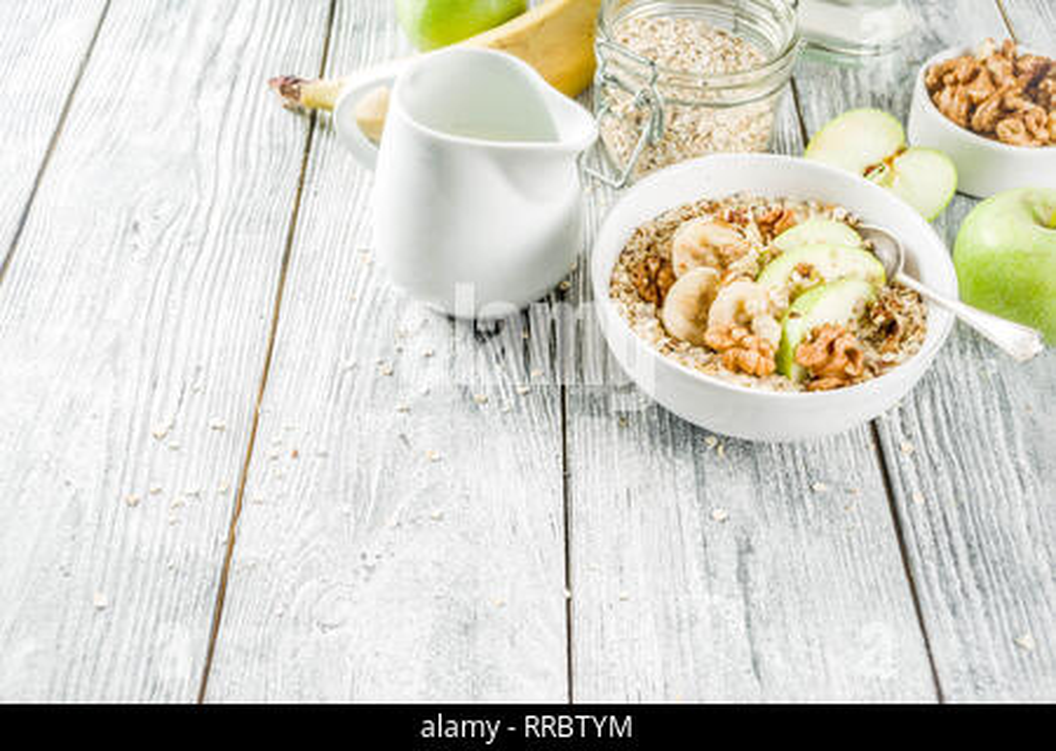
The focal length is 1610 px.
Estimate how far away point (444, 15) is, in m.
0.835
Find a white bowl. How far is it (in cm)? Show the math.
Location: (728, 395)
Endpoints: (592, 278), (949, 320)
Apparent size = sqrt((949 - 592)**2 + (320 - 278)**2) = 359 px
Physical size ~ 15.0 cm
Distance = focal length * physical size / apparent size = 1610 * 15.0 / 359 = 67.3 cm
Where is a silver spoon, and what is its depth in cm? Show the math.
Location: (960, 310)
Endpoints: (857, 228), (1038, 353)
Apparent size = sqrt((1038 - 857)**2 + (353 - 228)**2) = 220 px
Physical size ~ 9.1 cm
Distance = focal length * physical size / apparent size = 1610 * 9.1 / 220 = 66.6 cm
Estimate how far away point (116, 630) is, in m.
0.628
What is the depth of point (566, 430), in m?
0.693
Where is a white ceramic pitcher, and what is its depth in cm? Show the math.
Location: (472, 179)
Endpoints: (437, 52), (508, 313)
Apparent size = sqrt((508 - 437)**2 + (313 - 52)**2) = 270 px
Physical size ~ 11.5 cm
Distance = focal length * physical size / apparent size = 1610 * 11.5 / 270 = 68.6 cm
